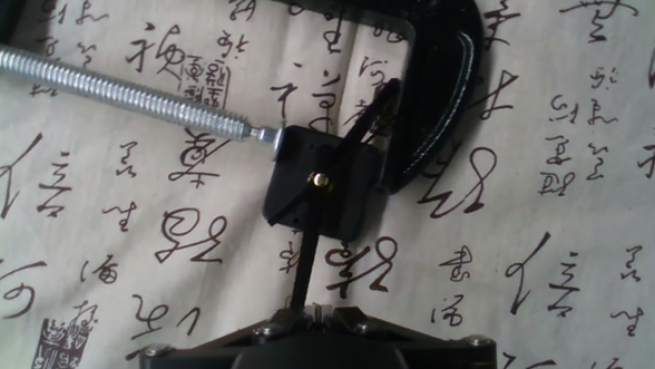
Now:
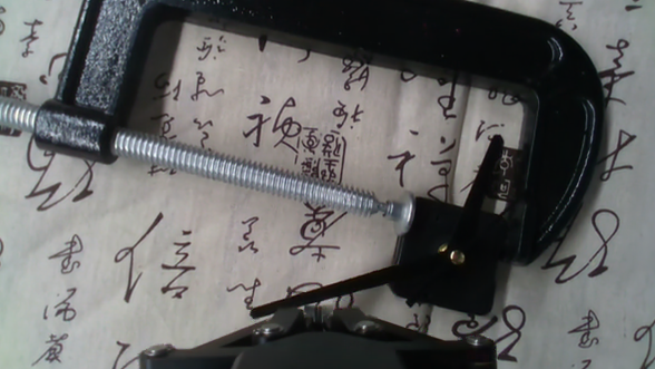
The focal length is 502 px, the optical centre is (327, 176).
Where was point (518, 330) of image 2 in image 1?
[389, 260]
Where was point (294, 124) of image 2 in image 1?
[178, 51]
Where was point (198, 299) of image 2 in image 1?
[73, 219]
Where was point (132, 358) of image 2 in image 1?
[4, 273]
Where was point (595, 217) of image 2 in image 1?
[473, 155]
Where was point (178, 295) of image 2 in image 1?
[54, 214]
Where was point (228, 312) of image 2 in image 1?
[103, 233]
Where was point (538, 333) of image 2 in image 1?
[410, 265]
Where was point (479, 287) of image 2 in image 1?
[347, 214]
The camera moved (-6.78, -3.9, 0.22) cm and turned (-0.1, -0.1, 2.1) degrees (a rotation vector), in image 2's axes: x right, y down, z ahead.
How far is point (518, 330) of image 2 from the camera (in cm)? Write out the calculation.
Match in image 1: (389, 260)
Lens distortion: small
Without the rotation = (389, 260) rotated by (0.1, 0.1, -2.1) degrees = (393, 257)
Shift in x = 393 - 518 = -125 px
Pixels from centre = 393 - 327 = 66 px
Depth = (focal length * move right - pixels from centre * move ahead) / shift = (502 * (-6.78) - 66 * 0.22) / (-125) = (-3403.56 - 14.52) / (-125) = -3418.08 / (-125) = 27.3 cm
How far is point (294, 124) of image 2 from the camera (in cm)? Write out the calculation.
Match in image 1: (178, 51)
Lens distortion: small
Without the rotation = (178, 51) rotated by (0.1, 0.1, -2.1) degrees = (174, 56)
Shift in x = 174 - 294 = -120 px
Pixels from centre = 174 - 327 = -153 px
Depth = (focal length * move right - pixels from centre * move ahead) / shift = (502 * (-6.78) - (-153) * 0.22) / (-120) = (-3403.56 - (-33.66)) / (-120) = -3369.9 / (-120) = 28.1 cm
